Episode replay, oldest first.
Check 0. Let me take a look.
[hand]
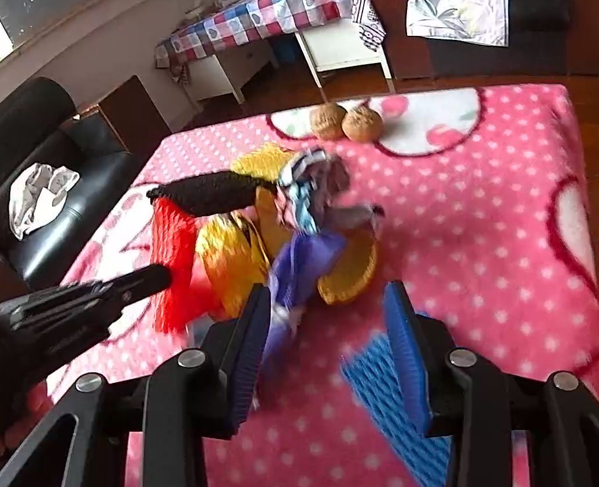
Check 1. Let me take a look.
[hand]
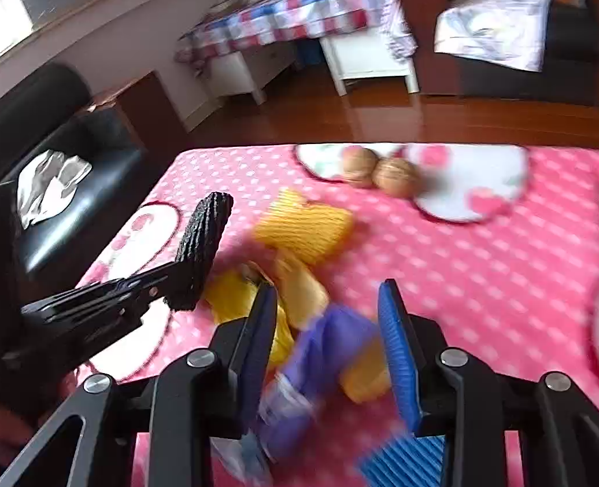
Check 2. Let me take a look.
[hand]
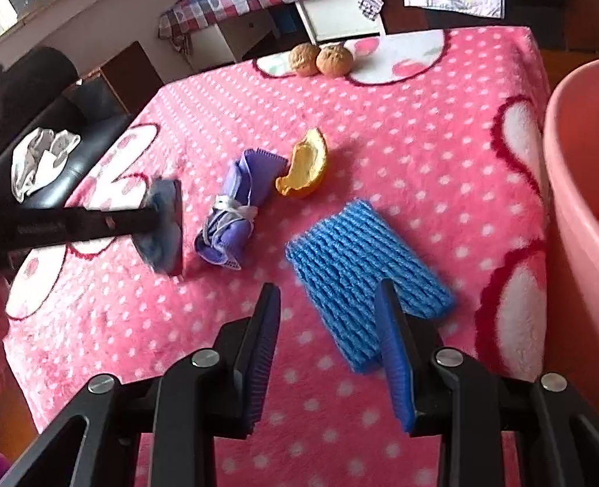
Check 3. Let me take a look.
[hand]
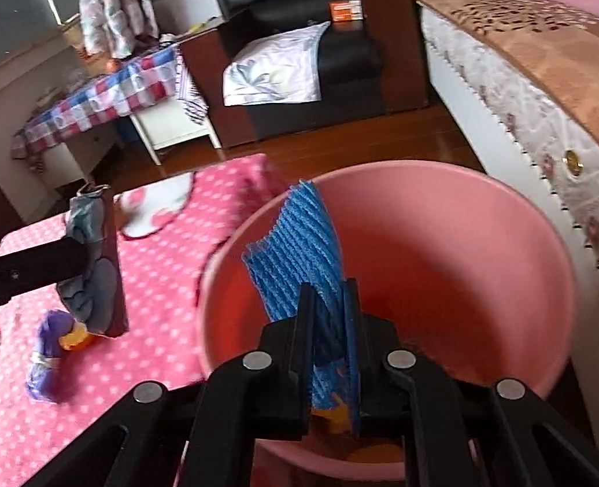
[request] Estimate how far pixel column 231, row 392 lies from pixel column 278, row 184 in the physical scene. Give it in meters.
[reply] about 0.316 m
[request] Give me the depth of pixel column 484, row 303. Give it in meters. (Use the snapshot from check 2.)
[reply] about 0.134 m
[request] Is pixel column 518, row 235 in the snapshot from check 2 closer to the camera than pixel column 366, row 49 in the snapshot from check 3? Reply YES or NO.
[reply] YES
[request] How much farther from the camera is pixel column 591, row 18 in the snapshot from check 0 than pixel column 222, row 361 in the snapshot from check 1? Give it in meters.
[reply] 0.605 m
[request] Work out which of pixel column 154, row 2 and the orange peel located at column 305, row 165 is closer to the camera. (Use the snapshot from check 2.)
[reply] the orange peel located at column 305, row 165
